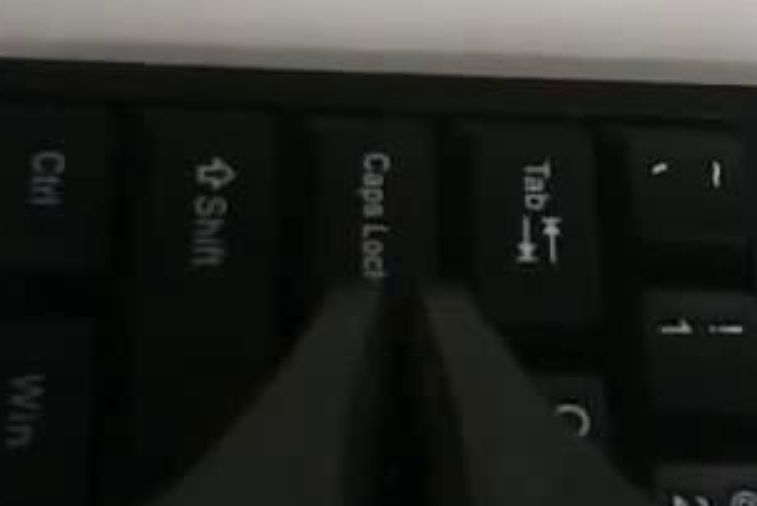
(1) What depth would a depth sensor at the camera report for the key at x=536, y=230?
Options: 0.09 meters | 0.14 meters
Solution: 0.14 meters
